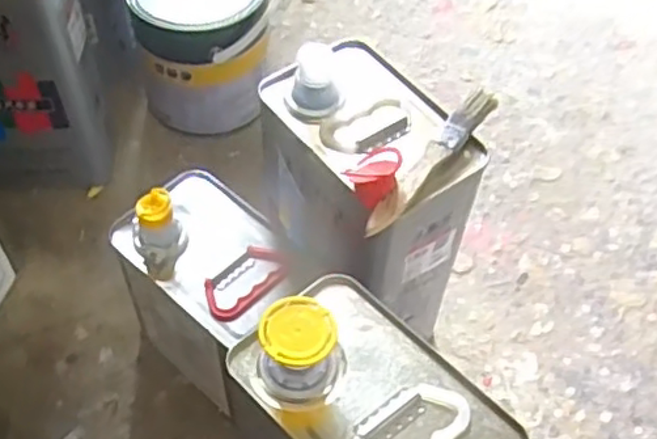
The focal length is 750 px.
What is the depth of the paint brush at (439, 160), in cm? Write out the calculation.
Edges: (489, 93), (372, 235)
Actual size across the view ≈ 13.3 cm
Size in pixels = √((489 - 372)² + (235 - 93)²) = 184 px
Distance = focal length · actual size / size in pixels = 750 · 13.3 / 184 = 54.2 cm
